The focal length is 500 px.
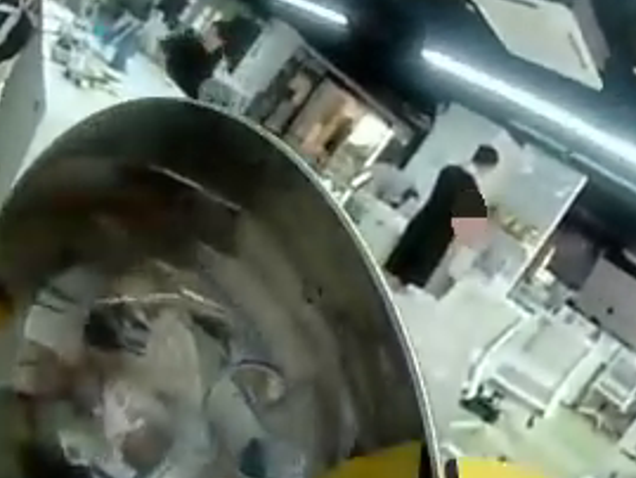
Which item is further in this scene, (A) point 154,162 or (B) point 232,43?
(B) point 232,43

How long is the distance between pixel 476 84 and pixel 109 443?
481.6 centimetres

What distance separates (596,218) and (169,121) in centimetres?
503.0

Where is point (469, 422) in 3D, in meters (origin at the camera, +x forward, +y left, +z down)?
(3.019, -0.932, 1.215)

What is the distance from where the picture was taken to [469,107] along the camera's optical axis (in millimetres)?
4570

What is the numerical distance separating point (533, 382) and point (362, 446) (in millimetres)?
2820

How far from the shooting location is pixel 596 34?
2671mm

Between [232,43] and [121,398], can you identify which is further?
[232,43]

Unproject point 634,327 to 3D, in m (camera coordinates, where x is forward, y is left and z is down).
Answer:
(4.424, -3.242, 0.995)

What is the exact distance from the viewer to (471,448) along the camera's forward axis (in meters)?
2.692

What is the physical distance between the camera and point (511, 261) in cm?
395.4

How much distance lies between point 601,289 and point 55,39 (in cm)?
517.1

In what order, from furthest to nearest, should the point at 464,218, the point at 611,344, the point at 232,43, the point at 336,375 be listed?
1. the point at 232,43
2. the point at 611,344
3. the point at 464,218
4. the point at 336,375

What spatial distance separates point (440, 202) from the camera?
11.402 ft

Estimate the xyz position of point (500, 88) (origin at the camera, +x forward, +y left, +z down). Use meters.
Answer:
(4.174, -1.610, -1.370)

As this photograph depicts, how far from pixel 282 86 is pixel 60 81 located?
3.996m

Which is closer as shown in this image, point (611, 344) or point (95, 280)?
point (95, 280)

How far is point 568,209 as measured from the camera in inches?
168.54

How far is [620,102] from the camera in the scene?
10.426 ft

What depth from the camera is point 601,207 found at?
433.4 centimetres

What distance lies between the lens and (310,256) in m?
0.133

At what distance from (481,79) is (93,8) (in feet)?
14.296

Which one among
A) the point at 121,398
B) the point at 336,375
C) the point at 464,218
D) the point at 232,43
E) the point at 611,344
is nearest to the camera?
the point at 336,375
